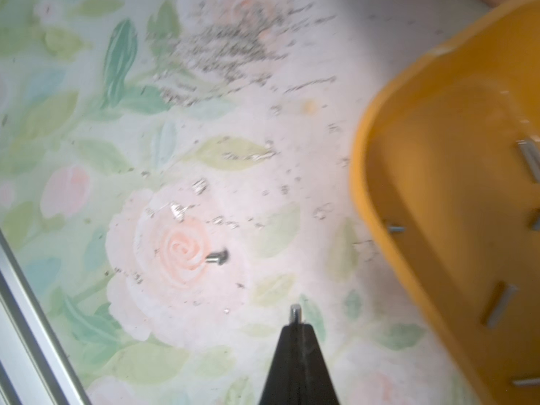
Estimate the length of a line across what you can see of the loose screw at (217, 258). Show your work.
Real span ≈ 1.9 cm
Opposite edges: (204, 262), (229, 255)
Span in pixels = sqrt((229 - 204)^2 + (262 - 255)^2) = 26 px
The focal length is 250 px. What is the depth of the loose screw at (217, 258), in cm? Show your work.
Depth = focal length * real span / span in pixels = 250 * 1.9 / 26 = 18.3 cm
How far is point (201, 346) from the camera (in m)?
0.18
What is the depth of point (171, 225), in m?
0.18
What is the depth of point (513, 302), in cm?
17.9
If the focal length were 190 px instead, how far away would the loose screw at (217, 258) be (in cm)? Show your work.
Depth = focal length * real span / span in pixels = 190 * 1.9 / 26 = 13.9 cm
